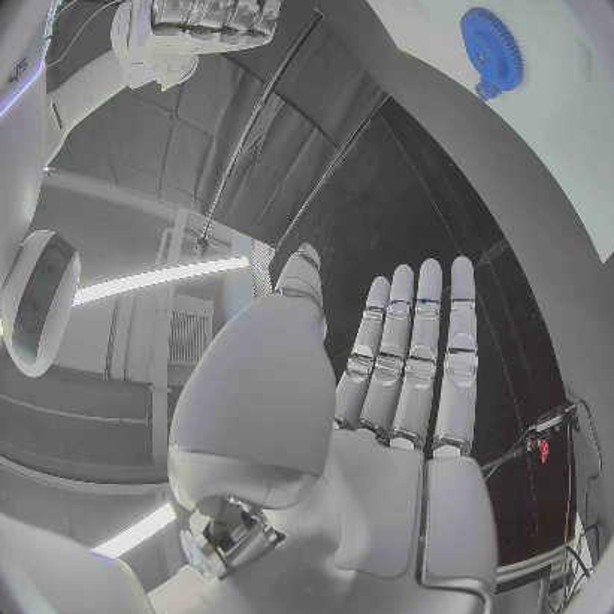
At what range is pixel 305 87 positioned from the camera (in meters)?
0.767

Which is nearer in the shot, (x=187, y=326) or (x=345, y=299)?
(x=345, y=299)

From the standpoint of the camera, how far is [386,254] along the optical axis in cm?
71.8

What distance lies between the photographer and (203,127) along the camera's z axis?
0.843 meters

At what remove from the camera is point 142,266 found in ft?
6.283

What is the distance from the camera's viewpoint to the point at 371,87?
30.56 inches

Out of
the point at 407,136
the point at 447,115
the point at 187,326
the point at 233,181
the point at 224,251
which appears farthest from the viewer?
the point at 224,251

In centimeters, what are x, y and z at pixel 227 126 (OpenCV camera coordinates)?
(-42.3, -76.2, 88.2)

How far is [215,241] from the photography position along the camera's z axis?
83.29 inches

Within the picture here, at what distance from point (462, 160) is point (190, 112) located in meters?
1.138

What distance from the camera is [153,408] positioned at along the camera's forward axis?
1282 millimetres

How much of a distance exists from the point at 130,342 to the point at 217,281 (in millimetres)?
1035

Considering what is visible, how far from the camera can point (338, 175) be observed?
0.917m

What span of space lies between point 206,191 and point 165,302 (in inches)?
40.11

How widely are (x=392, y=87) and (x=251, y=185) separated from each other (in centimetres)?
91.0

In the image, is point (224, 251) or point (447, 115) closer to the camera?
point (447, 115)

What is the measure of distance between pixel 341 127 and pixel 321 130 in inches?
4.13

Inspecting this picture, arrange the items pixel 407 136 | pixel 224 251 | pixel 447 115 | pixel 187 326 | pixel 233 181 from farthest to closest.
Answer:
1. pixel 224 251
2. pixel 187 326
3. pixel 233 181
4. pixel 407 136
5. pixel 447 115

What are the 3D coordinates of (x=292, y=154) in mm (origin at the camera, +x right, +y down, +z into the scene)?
(-88, -684, 1035)

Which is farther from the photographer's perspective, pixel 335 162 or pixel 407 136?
pixel 335 162

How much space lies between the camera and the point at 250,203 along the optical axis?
3.969 feet

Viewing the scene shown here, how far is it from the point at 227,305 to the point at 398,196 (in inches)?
71.69

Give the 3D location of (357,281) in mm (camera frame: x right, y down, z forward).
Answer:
(202, -82, 802)
